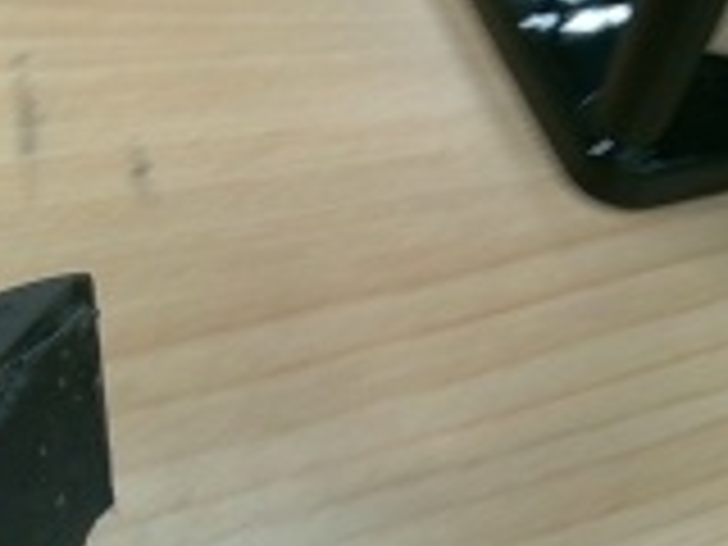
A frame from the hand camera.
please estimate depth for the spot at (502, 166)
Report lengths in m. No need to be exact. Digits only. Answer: 0.21
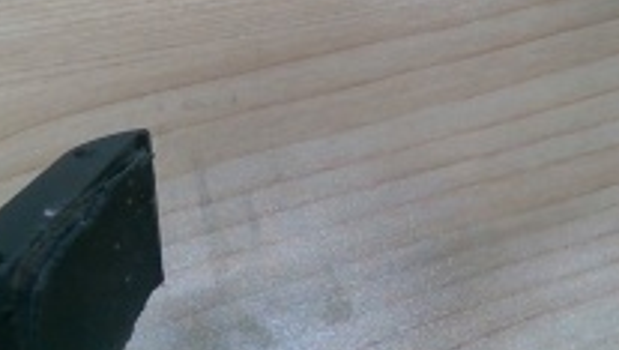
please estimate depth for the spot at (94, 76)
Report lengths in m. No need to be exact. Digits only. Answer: 0.15
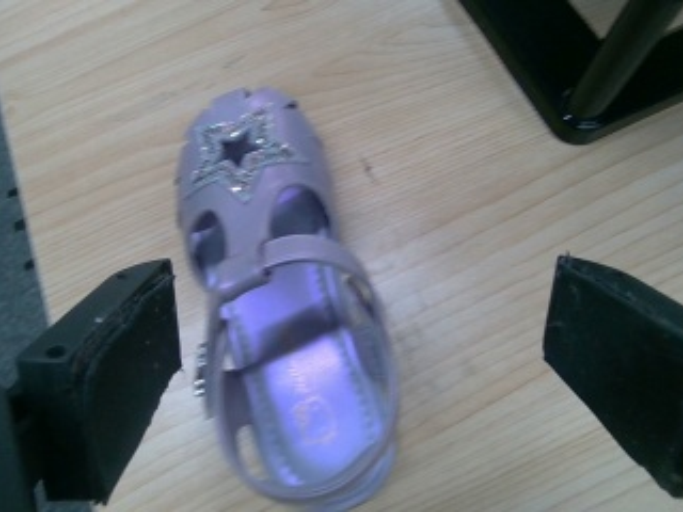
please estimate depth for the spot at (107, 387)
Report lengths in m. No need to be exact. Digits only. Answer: 0.07
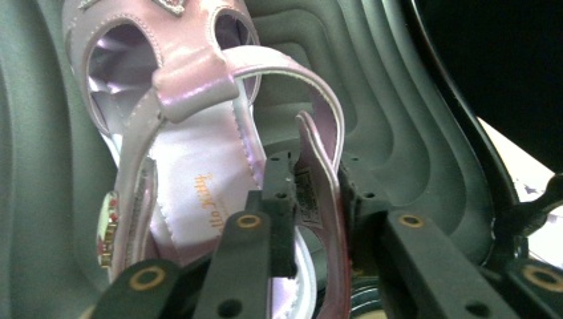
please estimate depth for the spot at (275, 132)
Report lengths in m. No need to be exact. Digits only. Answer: 0.14
